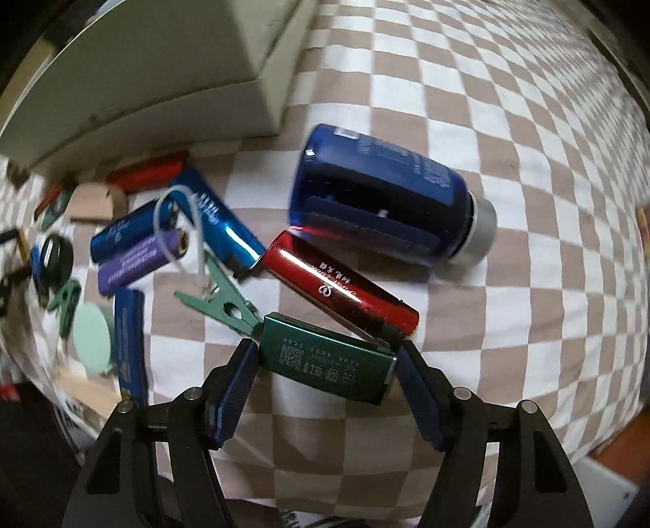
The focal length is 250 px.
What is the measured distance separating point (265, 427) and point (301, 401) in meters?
0.027

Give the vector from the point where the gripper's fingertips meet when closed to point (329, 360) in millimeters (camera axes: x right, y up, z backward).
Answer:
(0, 2, 25)

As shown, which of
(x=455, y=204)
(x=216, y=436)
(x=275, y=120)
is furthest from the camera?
(x=275, y=120)

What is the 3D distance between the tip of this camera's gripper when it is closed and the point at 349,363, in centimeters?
2.7

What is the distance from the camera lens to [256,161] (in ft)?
0.405

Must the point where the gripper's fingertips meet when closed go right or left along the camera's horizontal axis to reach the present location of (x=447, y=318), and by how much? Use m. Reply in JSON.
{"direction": "right", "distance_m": 0.059}

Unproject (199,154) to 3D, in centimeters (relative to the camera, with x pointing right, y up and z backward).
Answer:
(-7.7, 7.6, -12.4)

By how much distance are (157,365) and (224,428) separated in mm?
85

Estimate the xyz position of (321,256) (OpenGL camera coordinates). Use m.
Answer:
(-0.003, 0.010, -0.111)

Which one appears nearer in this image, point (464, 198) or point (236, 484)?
point (464, 198)

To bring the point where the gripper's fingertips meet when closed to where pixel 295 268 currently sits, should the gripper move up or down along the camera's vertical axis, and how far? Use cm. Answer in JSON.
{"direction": "up", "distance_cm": 4.1}

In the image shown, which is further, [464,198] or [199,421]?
[464,198]

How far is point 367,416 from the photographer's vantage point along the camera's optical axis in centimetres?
11.4

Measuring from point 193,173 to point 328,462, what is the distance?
0.180 meters

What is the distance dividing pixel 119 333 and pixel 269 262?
0.106 m

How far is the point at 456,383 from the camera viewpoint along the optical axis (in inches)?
4.45

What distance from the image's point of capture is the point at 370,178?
82 mm

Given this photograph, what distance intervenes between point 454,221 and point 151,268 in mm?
154

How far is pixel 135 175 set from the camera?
119 mm

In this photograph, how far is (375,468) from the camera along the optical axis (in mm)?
113

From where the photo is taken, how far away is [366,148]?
83mm

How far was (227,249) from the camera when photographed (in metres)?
0.115

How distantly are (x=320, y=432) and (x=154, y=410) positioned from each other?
0.274ft

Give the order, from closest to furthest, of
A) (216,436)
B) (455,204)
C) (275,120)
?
(216,436) → (455,204) → (275,120)

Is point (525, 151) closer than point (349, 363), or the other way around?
point (349, 363)

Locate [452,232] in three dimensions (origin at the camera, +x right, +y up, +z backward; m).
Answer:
(0.049, 0.018, -0.088)

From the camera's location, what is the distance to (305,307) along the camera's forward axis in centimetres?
11.8
